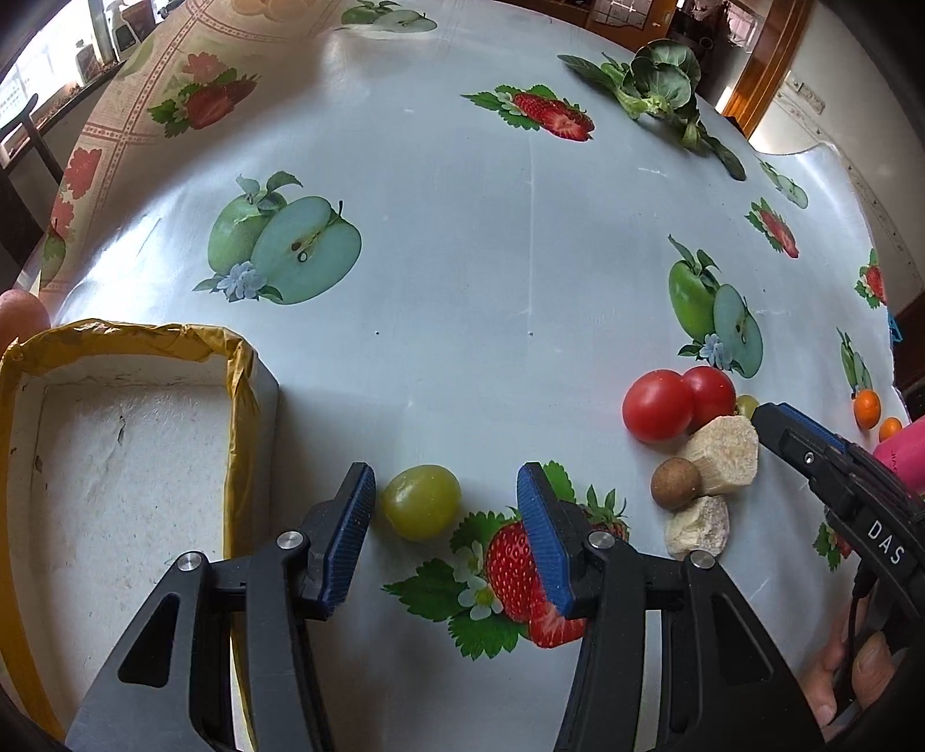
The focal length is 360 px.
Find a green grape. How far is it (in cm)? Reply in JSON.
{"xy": [422, 497], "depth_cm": 10.7}
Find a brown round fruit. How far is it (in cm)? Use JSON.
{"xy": [676, 479], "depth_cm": 11.6}
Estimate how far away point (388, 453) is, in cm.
13.0
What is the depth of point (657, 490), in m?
0.122
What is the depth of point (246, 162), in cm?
16.3
